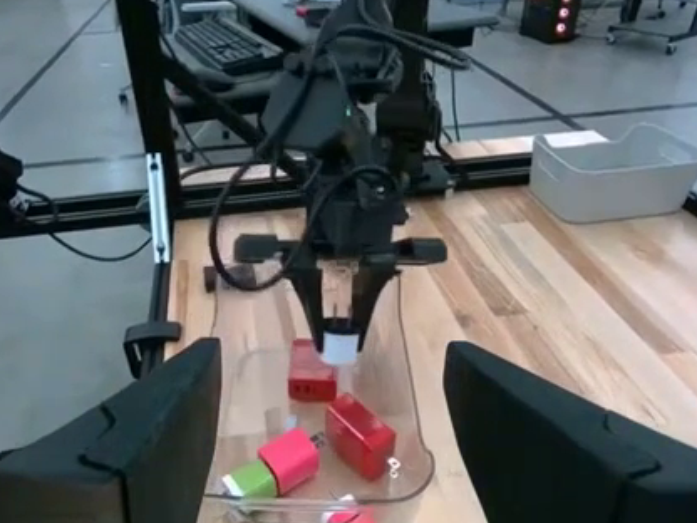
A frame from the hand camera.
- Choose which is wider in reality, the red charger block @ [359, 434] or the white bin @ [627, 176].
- the white bin
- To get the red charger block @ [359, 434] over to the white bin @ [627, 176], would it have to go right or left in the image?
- right
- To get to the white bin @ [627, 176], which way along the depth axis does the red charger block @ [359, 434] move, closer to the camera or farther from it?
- farther
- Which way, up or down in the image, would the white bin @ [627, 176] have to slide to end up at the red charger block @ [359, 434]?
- down
